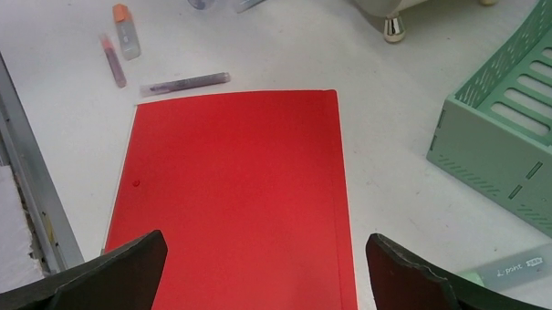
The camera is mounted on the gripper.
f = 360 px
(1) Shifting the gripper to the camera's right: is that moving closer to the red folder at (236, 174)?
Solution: no
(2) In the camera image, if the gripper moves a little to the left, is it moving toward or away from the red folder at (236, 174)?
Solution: toward
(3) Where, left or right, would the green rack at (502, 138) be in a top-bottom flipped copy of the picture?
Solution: right
